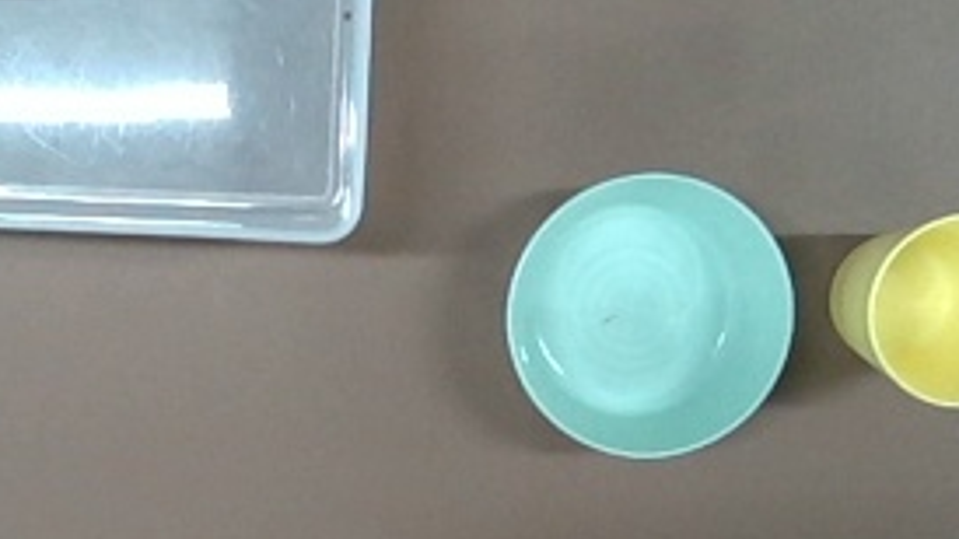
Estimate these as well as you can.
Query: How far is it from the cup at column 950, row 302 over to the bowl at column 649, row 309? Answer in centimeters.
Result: 12.9 centimeters.
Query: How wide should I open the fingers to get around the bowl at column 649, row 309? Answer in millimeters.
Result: 122 millimeters.
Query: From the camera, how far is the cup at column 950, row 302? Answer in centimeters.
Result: 59.1 centimeters.
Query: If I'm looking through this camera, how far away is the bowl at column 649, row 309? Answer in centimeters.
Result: 61.5 centimeters.
